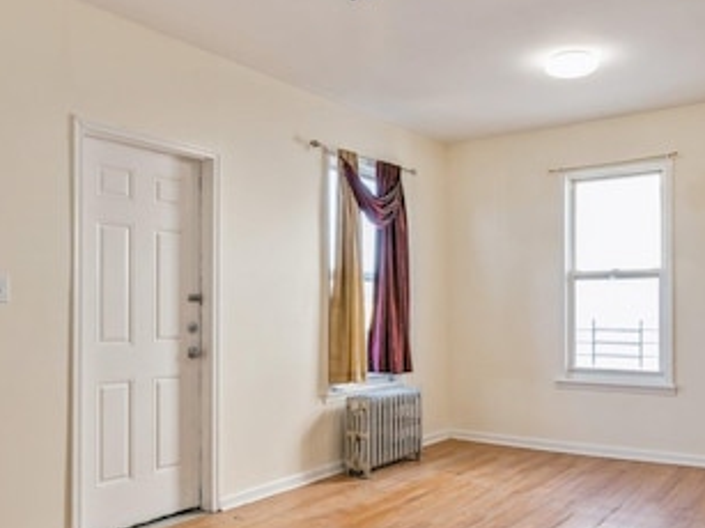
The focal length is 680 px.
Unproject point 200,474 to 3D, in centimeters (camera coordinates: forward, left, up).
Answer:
(407, 90, -127)

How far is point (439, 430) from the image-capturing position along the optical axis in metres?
6.00

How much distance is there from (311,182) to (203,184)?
2.93ft

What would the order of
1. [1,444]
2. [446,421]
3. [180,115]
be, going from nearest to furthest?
1. [1,444]
2. [180,115]
3. [446,421]

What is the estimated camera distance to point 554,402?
5.53m

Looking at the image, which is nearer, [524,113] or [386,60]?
[386,60]

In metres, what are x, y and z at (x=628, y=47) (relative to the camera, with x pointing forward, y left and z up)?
(3.93, -1.61, 1.25)

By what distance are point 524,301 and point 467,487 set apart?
1987mm

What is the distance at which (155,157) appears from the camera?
13.1 ft

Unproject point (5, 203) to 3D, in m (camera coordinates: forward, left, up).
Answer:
(3.26, 1.54, 0.25)

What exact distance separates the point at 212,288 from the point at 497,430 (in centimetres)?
305

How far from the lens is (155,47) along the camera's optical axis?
13.0 ft

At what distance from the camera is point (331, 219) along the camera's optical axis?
5030 millimetres

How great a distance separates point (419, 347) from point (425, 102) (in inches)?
81.0

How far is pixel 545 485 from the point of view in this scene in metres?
4.35

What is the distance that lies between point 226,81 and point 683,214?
134 inches

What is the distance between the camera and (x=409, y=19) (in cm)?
367

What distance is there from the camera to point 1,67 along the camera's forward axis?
3.31 meters

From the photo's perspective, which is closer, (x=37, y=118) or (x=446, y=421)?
(x=37, y=118)

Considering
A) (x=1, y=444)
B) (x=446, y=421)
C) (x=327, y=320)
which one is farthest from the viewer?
(x=446, y=421)

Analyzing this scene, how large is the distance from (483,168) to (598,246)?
129 centimetres

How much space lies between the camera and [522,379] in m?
5.74

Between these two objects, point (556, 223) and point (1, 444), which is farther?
point (556, 223)
